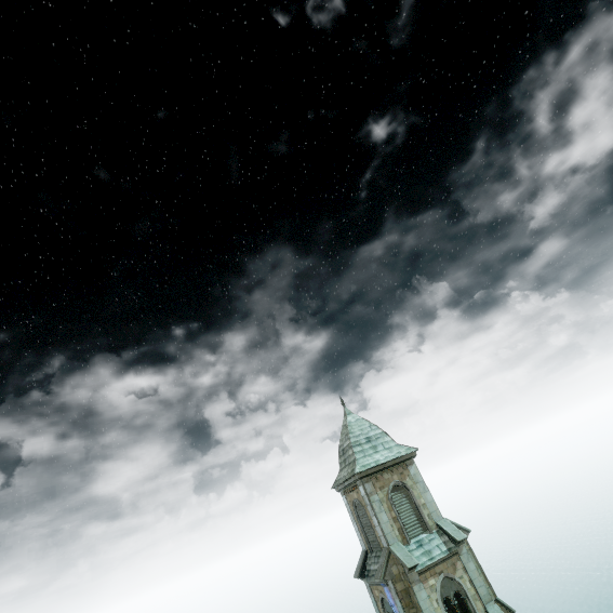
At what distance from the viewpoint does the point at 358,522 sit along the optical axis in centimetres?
2535

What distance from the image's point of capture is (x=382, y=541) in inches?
888

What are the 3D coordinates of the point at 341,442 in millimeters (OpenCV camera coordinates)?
(2984, 13714, 28924)

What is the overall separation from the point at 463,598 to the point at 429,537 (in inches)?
139

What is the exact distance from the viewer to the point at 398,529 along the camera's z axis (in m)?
22.7

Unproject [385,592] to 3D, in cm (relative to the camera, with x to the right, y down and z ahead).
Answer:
(534, 2081, 2155)

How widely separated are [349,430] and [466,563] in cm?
1137

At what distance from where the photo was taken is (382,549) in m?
22.8

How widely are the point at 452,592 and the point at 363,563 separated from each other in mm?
6390

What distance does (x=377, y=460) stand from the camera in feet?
83.2

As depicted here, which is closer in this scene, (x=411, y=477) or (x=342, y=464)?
(x=411, y=477)

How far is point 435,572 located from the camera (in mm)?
20825

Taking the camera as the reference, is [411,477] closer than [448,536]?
No

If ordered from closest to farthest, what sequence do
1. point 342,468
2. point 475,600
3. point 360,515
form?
point 475,600, point 360,515, point 342,468

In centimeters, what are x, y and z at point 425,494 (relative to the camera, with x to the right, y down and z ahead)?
(887, 1565, 2466)

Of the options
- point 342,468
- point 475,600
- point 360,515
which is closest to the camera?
point 475,600

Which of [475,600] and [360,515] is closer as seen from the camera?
[475,600]

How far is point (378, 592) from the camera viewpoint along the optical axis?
22.4 metres

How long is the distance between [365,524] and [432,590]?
18.9 feet

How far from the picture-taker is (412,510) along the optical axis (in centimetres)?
2374

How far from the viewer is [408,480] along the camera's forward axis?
987 inches

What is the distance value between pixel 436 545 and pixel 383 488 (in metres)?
4.70

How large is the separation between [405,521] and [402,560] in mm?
2819
